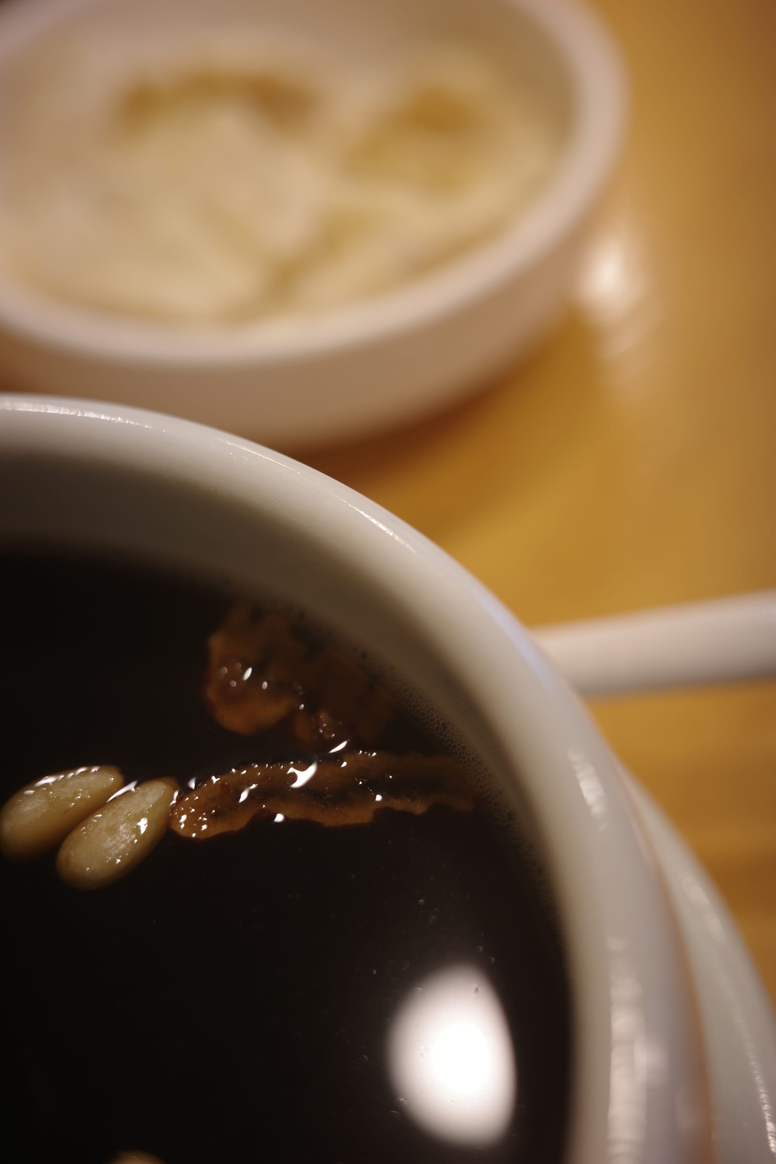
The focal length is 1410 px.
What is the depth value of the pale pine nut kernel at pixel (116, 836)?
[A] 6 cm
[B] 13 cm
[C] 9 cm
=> [B]
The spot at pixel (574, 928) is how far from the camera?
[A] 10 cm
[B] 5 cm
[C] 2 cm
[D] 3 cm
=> [A]
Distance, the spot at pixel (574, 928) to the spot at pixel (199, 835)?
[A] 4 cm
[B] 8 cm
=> [A]
